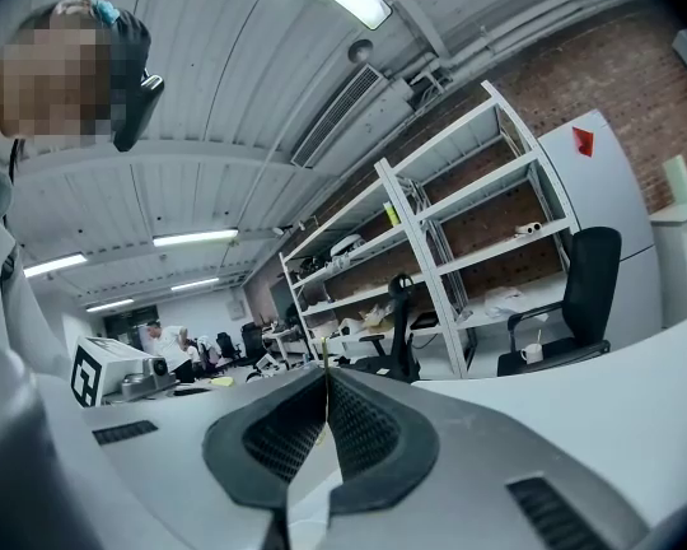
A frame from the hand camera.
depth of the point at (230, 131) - 1.44 metres.
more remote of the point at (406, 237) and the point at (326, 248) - The point at (326, 248).
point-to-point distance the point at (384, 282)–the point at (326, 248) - 1.07 metres.
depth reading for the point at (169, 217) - 2.08 metres.
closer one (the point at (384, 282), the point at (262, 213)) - The point at (384, 282).
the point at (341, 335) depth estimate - 2.30 metres.
